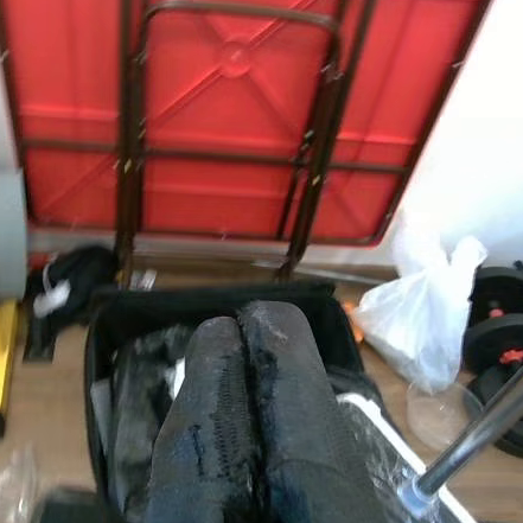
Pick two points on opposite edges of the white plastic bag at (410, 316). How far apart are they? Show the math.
Actual size ≈ 34.7 cm
Endpoints: (398, 371), (431, 230)
Size in the image = √((431 - 398)² + (371 - 230)²) = 145 px
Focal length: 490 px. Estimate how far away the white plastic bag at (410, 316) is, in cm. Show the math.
Depth = focal length · actual size / size in the image = 490 · 34.7 / 145 = 117.3 cm
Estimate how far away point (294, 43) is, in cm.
87.7
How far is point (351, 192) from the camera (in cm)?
110.9
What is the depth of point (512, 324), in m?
1.09
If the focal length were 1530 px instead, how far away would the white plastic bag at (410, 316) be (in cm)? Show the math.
Depth = focal length · actual size / size in the image = 1530 · 34.7 / 145 = 366.1 cm
